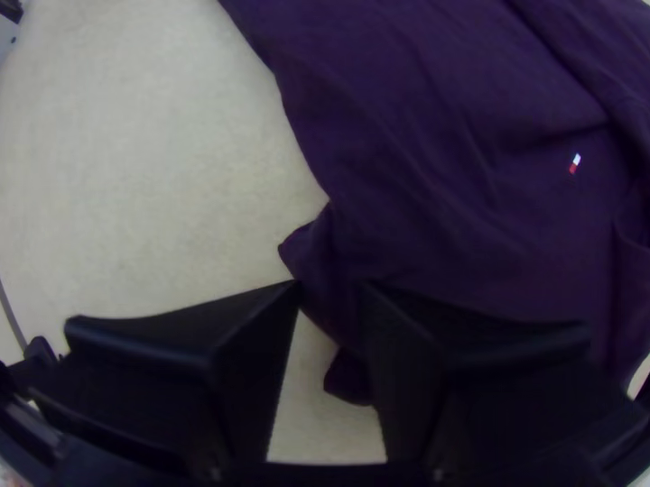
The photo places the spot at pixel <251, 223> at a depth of 0.13m.
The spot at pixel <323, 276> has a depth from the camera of 0.12m.
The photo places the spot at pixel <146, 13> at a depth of 0.12m.
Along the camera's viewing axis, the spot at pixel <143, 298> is 0.13m out.
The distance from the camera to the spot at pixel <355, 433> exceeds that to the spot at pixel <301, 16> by 0.02m.
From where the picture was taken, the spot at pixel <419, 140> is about 0.11m away.
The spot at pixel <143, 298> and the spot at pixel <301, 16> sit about 0.15m from each other.
